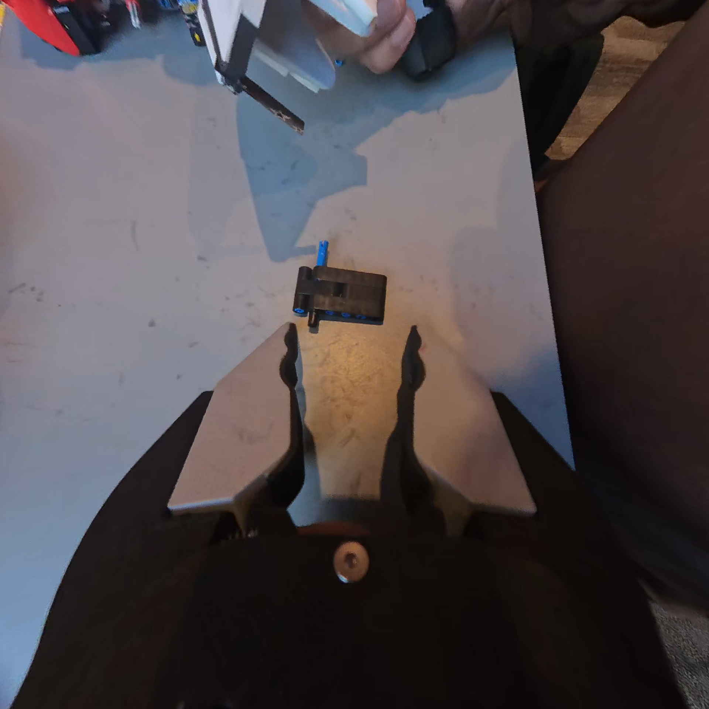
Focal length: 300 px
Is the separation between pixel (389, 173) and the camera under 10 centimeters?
no
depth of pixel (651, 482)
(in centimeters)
13.5
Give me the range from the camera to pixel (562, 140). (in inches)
41.7
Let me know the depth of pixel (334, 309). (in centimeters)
14.4
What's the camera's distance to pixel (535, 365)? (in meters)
0.154
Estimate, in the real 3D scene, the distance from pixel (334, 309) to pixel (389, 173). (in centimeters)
10.0
